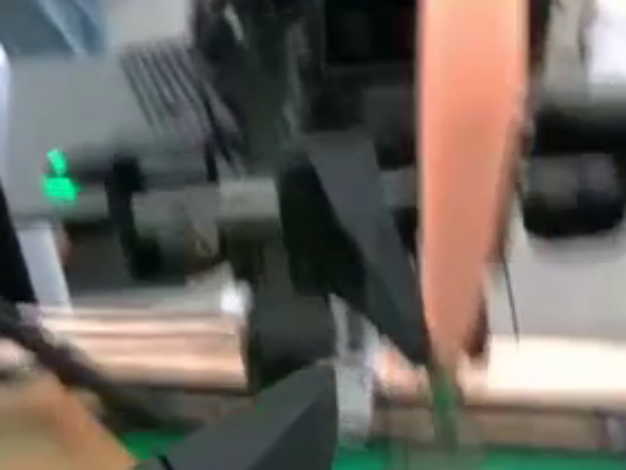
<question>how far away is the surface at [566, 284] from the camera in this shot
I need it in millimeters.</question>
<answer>2475 millimeters, roughly.</answer>
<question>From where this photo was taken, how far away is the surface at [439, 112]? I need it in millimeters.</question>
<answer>That's 148 millimeters.</answer>
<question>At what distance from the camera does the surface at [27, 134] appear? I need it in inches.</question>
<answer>Looks like 47.6 inches.</answer>
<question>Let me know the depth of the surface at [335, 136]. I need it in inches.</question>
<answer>I'd say 10.0 inches.</answer>
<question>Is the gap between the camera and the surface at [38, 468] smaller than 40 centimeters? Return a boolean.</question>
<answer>false</answer>
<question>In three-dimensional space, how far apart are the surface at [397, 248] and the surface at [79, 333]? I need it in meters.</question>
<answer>roughly 0.734 meters</answer>
